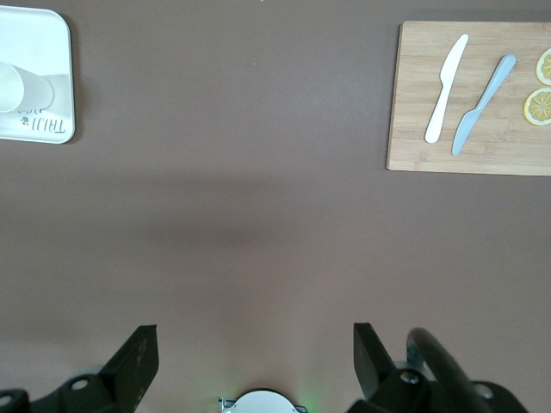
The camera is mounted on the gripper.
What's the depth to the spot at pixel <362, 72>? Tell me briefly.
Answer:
Around 0.559 metres.
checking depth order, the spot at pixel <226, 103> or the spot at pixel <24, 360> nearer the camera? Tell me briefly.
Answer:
The spot at pixel <226, 103>, I think.
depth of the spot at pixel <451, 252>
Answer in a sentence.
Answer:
That's 0.620 metres.
